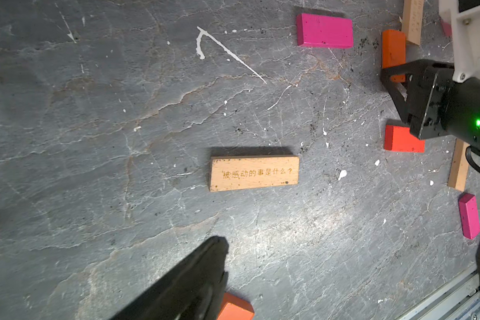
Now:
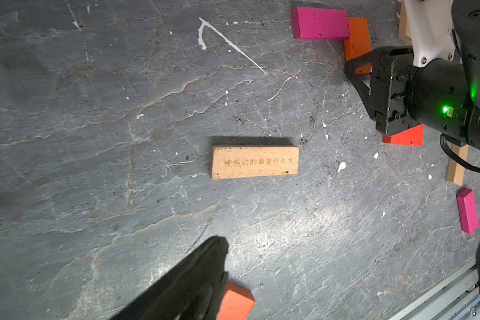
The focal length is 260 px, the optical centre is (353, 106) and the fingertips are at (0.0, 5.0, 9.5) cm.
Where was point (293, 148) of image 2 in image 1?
[293, 158]
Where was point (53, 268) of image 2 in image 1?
[50, 285]
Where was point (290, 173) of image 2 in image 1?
[290, 183]
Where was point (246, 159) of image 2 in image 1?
[245, 170]
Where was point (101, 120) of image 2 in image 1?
[98, 133]
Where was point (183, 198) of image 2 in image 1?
[182, 210]
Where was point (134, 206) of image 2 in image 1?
[132, 220]
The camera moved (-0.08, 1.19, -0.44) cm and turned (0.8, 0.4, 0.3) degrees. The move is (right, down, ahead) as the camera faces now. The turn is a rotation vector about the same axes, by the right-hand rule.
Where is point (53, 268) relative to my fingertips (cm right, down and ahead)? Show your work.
In image 1: (50, 285)
Lens distortion: small, but non-square pixels can throw off triangulation
Depth ≈ 17.0 cm
Right of the camera ≈ -19.6 cm
Down from the camera ≈ 10.0 cm
From the fingertips = (right, down, depth) − fingertips = (-19.6, 10.0, 17.0) − (0.0, 5.0, 9.5) = (-19.6, 5.0, 7.5) cm
Between the fingers? no
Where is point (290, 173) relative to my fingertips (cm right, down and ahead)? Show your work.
In image 1: (290, 183)
Lens distortion: small
Corrected for the turn = (290, 183) rotated by (-0.8, -0.4, -0.3) degrees = (288, 187)
Shift in y = 187 − 173 = 14 px
Pixels from centre = 187 − 106 = 81 px
Depth = (focal length × move down − pixels from centre × move ahead) / shift = (260 × 1.19 − 81 × (-0.44)) / 14 = (309.4 − (-35.64)) / 14 = 345.04 / 14 = 24.6 cm
Right of the camera ≈ -5.9 cm
Down from the camera ≈ 5.9 cm
From the fingertips = (right, down, depth) − fingertips = (-5.9, 5.9, 24.6) − (0.0, 5.0, 9.5) = (-5.9, 0.9, 15.1) cm
Between the fingers? no
